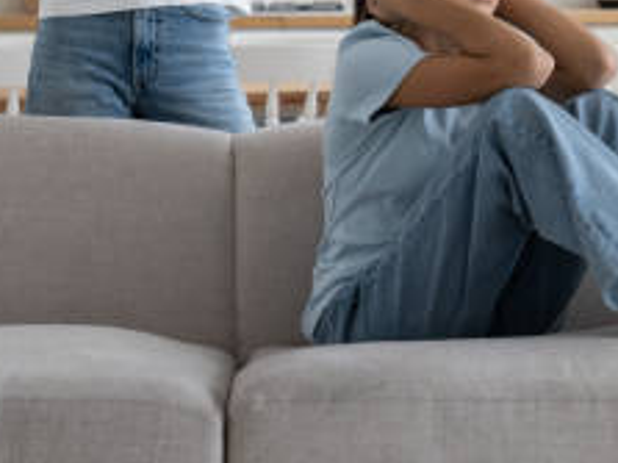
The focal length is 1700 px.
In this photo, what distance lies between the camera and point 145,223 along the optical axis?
7.92ft

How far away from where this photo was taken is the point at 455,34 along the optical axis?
2184 mm

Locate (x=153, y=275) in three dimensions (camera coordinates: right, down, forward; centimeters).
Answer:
(-22, 6, 240)

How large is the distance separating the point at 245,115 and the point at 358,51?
1.26 ft

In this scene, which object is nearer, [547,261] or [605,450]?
[605,450]

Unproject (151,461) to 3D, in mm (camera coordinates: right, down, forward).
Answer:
(-167, 244, 1860)

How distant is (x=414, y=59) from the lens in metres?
2.17

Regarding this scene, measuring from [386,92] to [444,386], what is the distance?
0.45 meters

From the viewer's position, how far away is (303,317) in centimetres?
224

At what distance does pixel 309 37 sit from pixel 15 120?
2.45 metres

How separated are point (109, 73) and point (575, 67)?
0.66 m

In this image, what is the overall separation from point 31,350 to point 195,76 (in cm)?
58

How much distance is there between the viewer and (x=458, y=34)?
2.18m

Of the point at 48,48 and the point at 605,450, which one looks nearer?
the point at 605,450

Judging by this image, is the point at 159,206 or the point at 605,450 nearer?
the point at 605,450

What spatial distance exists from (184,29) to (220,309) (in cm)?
40

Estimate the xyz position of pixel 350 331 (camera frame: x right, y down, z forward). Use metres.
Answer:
(0.05, 0.12, 2.13)

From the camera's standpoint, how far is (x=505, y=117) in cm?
202

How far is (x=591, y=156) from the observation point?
198cm

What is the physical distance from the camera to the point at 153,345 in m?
2.15

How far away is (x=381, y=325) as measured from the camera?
211 cm
